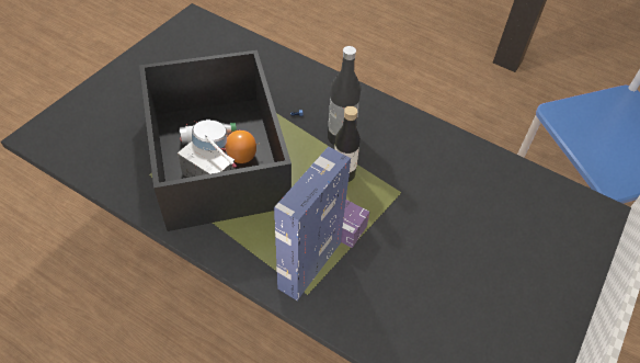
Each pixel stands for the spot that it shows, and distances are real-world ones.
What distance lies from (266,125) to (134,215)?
402 mm

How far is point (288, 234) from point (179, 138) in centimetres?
60.3

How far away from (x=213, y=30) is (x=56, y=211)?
3.006ft

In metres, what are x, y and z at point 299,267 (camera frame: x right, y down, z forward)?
(-0.041, 0.174, 1.189)

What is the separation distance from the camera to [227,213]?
1.400 meters

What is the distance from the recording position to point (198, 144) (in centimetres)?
142.3

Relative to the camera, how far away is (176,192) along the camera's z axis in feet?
4.238

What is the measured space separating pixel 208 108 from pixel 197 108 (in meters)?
0.030

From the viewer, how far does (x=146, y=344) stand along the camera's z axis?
1884 mm

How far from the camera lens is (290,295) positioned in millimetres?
1295

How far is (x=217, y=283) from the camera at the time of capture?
6.642ft

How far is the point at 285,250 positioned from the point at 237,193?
0.252 m

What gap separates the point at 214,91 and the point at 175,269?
0.737 meters

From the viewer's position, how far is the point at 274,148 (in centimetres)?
147.6

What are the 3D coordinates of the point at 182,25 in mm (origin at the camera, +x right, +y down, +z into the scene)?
(-436, -494, 1872)

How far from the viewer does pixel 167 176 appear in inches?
58.75

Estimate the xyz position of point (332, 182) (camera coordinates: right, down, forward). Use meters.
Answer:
(0.024, 0.002, 1.114)

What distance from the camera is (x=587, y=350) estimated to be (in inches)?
46.46
